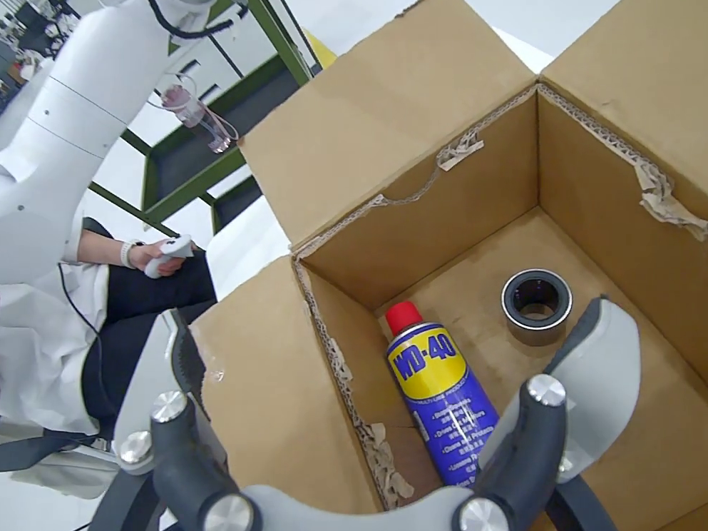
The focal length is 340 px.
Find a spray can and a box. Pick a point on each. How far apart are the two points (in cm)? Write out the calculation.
Spray can: pixel (437, 389), depth ≈ 27.8 cm
Box: pixel (639, 138), depth ≈ 18.9 cm
Difference in the image plane ≈ 20.0 cm
Depth difference = 27.8 - 18.9 = 8.9 cm
Total distance = √(difference in the image plane² + depth difference²) = √(20.0² + 8.9²) = 21.9 cm
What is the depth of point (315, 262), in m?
0.290
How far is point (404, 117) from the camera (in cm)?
26.3
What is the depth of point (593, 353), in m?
0.080
